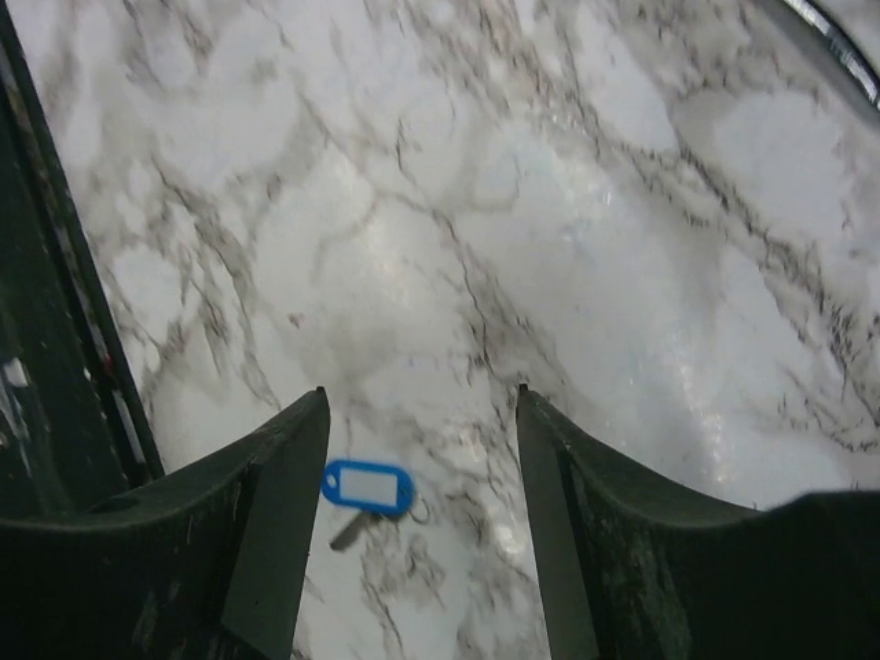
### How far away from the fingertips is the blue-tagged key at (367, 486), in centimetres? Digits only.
12.6

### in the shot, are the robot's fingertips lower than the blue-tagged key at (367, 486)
no

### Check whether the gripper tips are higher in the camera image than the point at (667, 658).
yes

